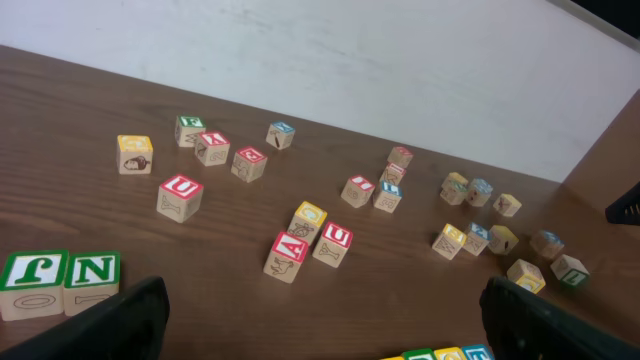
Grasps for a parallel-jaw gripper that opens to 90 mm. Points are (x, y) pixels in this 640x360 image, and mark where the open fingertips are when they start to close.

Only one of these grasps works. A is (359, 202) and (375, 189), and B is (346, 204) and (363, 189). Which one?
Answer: B

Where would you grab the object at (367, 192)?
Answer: [[341, 185], [370, 207]]

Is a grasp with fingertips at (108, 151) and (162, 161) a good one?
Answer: Yes

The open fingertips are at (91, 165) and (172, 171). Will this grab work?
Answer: Yes

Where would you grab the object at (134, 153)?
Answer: [[104, 161], [160, 162]]

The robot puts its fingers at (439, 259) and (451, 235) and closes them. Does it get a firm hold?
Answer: Yes

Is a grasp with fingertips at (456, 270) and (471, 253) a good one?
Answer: No

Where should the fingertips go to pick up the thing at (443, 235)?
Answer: [[427, 235], [462, 258]]

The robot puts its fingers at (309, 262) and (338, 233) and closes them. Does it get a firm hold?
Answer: Yes

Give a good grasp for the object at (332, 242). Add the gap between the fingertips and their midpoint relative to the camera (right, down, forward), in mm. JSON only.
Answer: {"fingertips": [[309, 258], [353, 252]], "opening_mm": 56, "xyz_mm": [10, 79, 343]}

